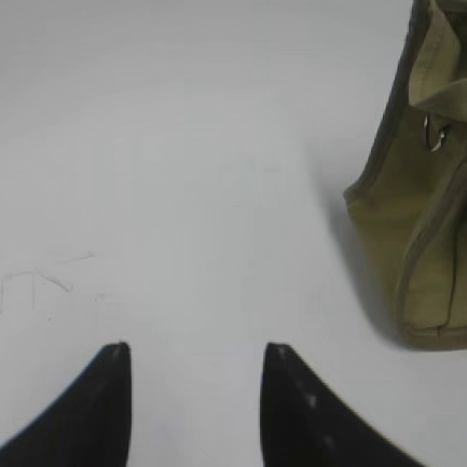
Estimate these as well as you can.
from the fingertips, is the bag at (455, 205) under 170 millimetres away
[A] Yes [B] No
[B] No
